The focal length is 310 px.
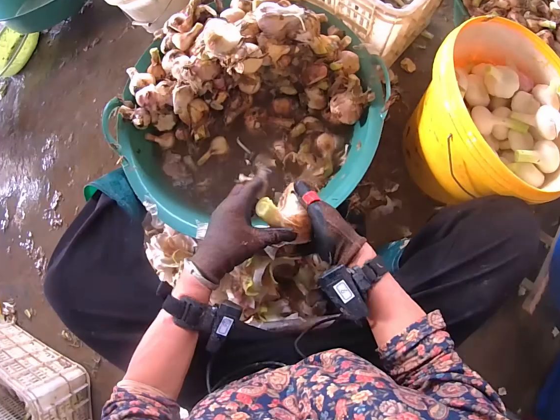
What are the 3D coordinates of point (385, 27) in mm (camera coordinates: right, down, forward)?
(204, -354, 490)

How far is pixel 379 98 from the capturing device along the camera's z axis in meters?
0.53

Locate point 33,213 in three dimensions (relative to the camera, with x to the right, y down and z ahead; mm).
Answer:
(-895, -4, 848)

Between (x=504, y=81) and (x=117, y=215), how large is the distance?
2.357ft

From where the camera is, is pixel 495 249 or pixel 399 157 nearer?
pixel 495 249

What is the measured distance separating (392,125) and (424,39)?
33.1 centimetres

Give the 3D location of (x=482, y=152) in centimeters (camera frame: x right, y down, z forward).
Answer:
(26.5, -7.9, 33.2)

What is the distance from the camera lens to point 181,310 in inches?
13.19

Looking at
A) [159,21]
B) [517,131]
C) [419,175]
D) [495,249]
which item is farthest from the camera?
[159,21]

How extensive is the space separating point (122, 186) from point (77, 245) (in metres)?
0.19

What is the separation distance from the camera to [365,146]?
0.54 meters

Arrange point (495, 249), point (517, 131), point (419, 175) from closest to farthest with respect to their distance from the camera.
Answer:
point (495, 249)
point (517, 131)
point (419, 175)

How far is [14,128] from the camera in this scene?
0.88 metres

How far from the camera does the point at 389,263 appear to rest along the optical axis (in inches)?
18.30

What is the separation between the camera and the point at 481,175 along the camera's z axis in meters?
0.38

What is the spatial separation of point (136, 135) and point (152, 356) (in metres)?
0.49

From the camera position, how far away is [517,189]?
0.34 m

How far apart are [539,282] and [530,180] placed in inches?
11.31

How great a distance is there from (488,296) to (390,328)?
0.14 m

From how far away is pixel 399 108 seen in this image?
687 mm

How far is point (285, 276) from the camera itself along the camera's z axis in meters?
0.62

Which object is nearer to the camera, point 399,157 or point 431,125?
point 431,125
